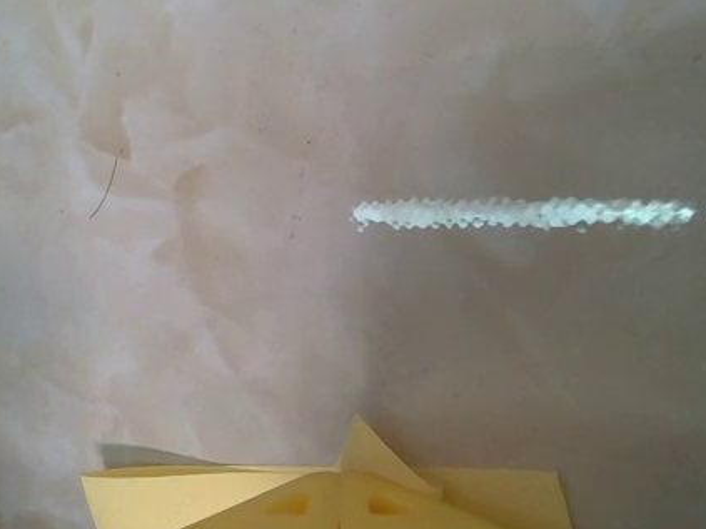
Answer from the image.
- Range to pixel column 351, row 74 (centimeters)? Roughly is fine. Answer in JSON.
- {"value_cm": 8}
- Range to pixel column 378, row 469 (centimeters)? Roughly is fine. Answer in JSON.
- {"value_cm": 9}
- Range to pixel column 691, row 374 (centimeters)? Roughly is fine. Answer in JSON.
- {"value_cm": 7}
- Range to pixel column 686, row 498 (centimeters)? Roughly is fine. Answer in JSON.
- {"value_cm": 7}
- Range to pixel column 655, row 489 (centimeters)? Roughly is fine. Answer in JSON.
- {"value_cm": 7}
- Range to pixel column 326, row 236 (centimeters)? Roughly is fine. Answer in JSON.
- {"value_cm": 9}
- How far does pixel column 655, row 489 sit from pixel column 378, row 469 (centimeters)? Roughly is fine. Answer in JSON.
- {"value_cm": 4}
